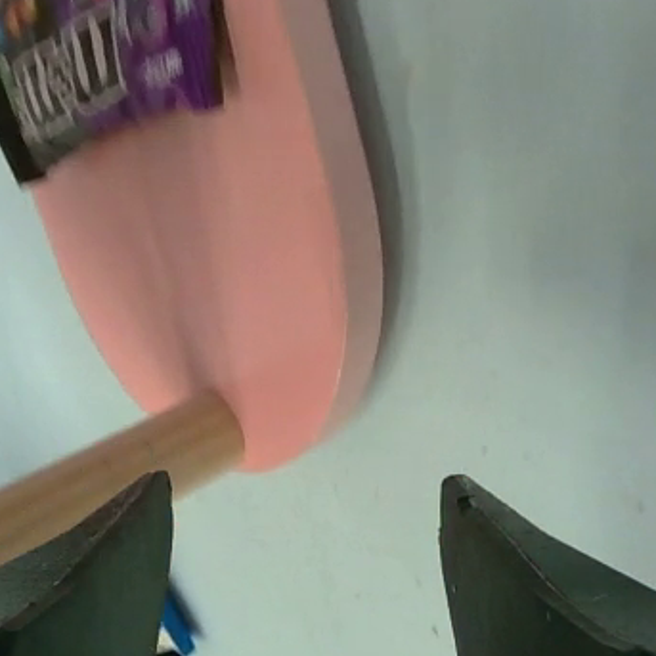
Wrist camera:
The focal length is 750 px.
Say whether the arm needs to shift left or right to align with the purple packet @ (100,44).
Left.
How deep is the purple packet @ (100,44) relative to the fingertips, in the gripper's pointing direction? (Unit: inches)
5.0 in.
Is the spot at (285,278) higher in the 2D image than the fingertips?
Yes.
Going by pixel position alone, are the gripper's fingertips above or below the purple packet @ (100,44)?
Below.
